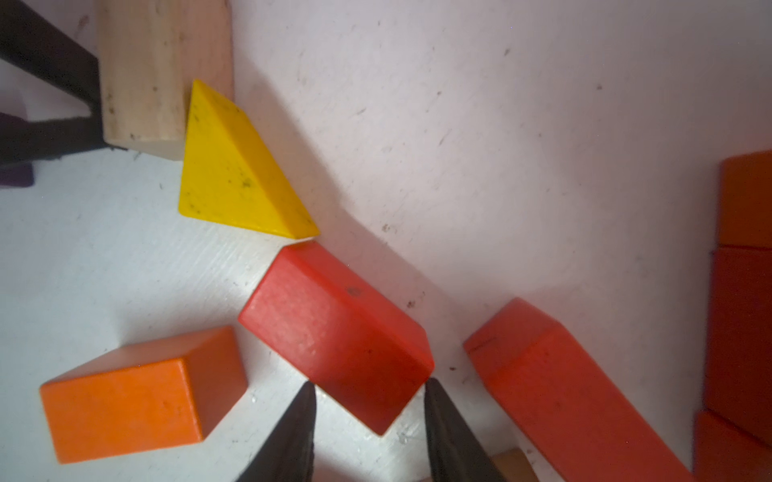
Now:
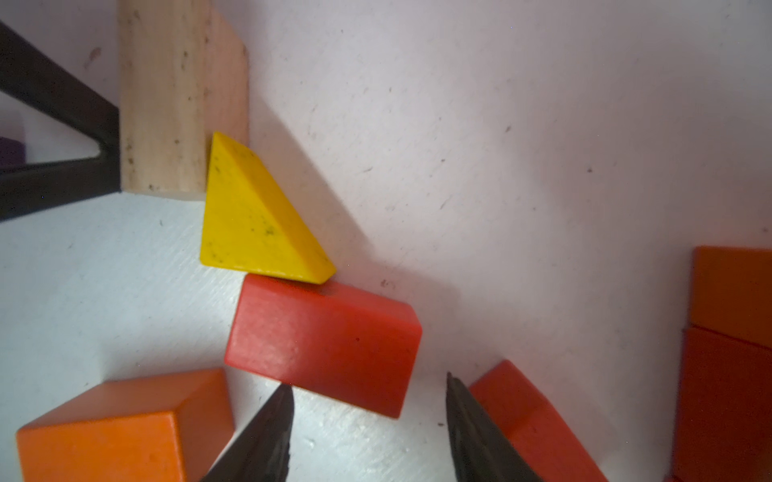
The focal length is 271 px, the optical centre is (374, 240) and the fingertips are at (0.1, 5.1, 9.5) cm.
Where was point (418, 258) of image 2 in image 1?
[419, 199]
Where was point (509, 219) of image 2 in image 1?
[513, 148]
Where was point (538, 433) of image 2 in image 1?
[551, 356]
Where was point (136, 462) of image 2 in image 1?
[151, 408]
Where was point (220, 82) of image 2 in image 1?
[198, 29]
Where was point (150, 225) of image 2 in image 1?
[150, 189]
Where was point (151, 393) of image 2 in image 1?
[163, 348]
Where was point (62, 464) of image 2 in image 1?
[84, 414]
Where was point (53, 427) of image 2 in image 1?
[72, 380]
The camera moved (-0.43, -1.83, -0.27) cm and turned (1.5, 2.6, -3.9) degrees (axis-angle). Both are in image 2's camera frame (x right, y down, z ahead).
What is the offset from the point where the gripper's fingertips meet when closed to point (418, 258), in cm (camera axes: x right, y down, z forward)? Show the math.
In image 1: (419, 199)
Lens distortion: small, but non-square pixels can throw off triangulation
Estimated depth: about 11.2 cm
Right of the camera = (x - centre x) * depth / focal length = (418 - 374) * 11.2 / 271 = 1.8 cm
Down from the camera = (y - centre y) * depth / focal length = (258 - 240) * 11.2 / 271 = 0.7 cm
Offset = (right, down, depth) - fingertips = (1.8, 0.7, 11.2) - (0.1, 5.1, 9.5) = (1.7, -4.4, 1.7) cm
Between the fingers? no
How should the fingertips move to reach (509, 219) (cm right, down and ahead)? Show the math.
In image 1: (513, 148)
Lens distortion: small, but non-square pixels can throw off triangulation
Estimated depth: about 11.0 cm
Right of the camera = (x - centre x) * depth / focal length = (509 - 374) * 11.0 / 271 = 5.5 cm
Down from the camera = (y - centre y) * depth / focal length = (219 - 240) * 11.0 / 271 = -0.9 cm
Offset = (right, down, depth) - fingertips = (5.5, -0.9, 11.0) - (0.1, 5.1, 9.5) = (5.4, -6.0, 1.5) cm
Between the fingers? no
